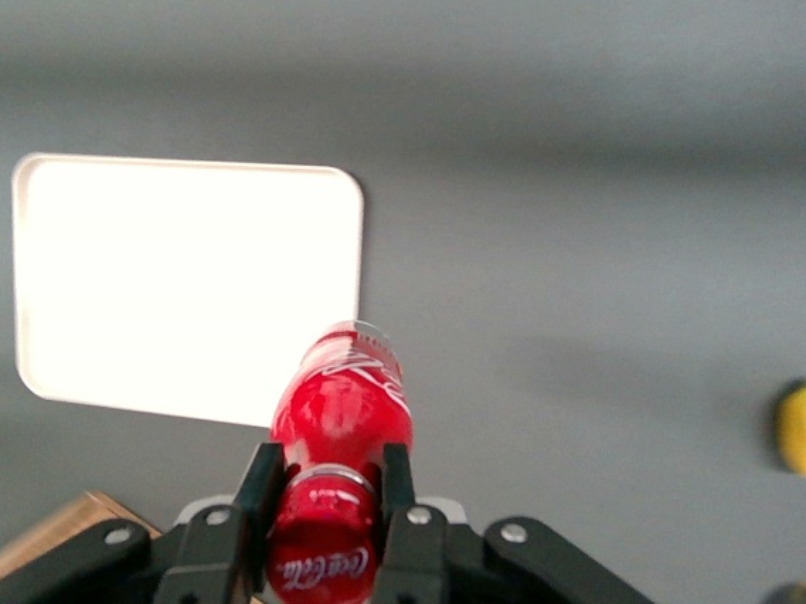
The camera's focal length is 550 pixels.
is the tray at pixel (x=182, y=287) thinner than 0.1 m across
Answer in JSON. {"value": false}
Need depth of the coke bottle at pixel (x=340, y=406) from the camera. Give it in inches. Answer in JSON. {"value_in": 6.2}
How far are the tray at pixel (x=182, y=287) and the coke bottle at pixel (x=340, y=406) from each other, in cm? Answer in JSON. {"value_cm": 44.6}
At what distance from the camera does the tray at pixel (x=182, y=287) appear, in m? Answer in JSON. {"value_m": 0.563}
